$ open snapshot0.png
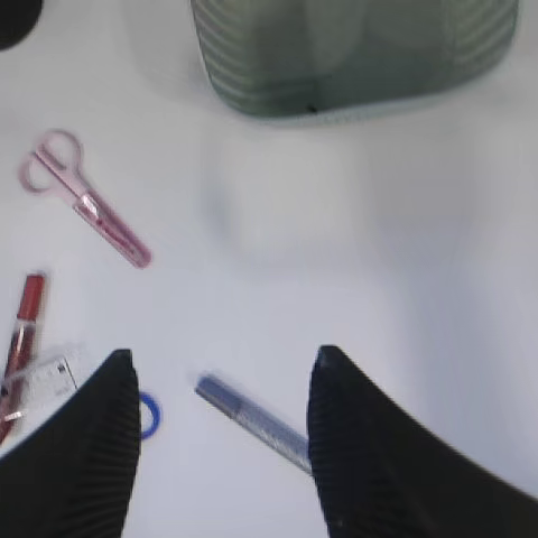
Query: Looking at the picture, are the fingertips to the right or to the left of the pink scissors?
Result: Right
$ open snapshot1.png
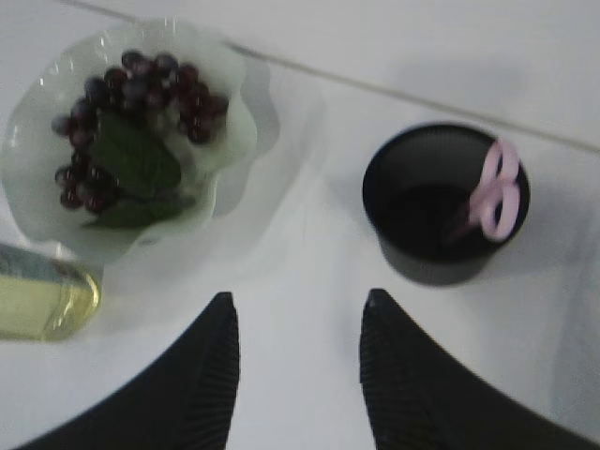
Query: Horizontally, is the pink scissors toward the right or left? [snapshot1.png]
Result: Right
